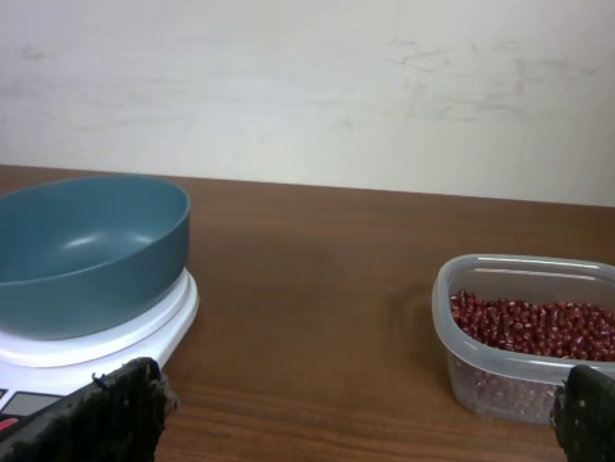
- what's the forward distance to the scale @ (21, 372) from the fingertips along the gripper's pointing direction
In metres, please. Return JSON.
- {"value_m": 0.143}
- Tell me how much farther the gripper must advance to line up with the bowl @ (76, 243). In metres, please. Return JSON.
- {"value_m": 0.261}
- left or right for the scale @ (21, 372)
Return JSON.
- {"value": "left"}
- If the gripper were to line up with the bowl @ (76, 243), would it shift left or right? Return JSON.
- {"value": "left"}
